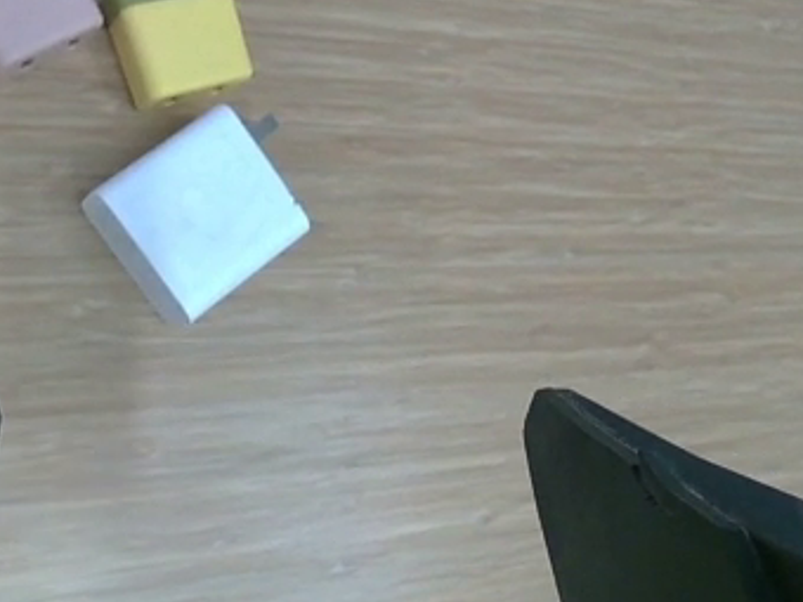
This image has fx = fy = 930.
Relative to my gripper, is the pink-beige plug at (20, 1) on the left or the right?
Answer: left
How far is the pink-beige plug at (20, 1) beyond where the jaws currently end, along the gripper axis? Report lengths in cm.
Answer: 17.9
